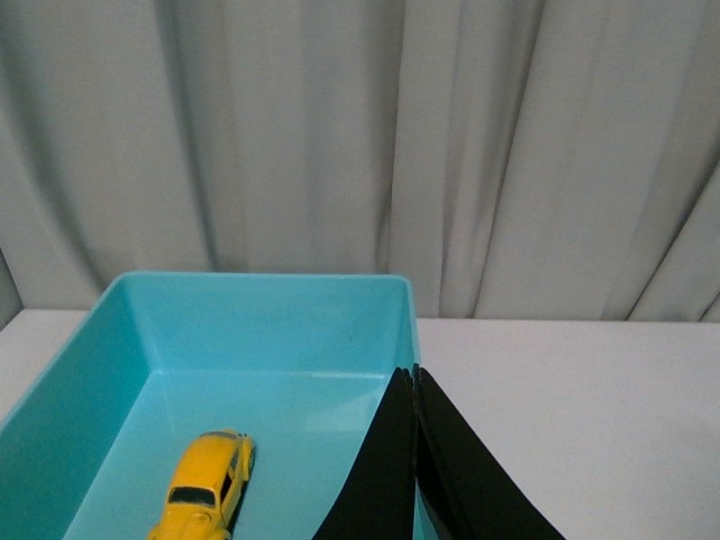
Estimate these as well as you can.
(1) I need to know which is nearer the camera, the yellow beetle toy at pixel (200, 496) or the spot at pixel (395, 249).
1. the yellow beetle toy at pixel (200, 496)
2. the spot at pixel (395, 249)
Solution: 1
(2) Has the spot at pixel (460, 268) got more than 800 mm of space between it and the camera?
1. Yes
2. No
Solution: 2
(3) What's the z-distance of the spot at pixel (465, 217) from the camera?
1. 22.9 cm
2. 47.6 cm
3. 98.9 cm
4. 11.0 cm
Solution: 2
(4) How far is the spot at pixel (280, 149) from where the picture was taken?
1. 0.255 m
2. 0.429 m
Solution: 2
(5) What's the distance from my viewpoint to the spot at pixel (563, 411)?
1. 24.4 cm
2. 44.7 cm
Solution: 2
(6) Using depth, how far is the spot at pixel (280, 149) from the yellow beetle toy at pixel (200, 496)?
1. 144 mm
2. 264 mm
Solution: 2
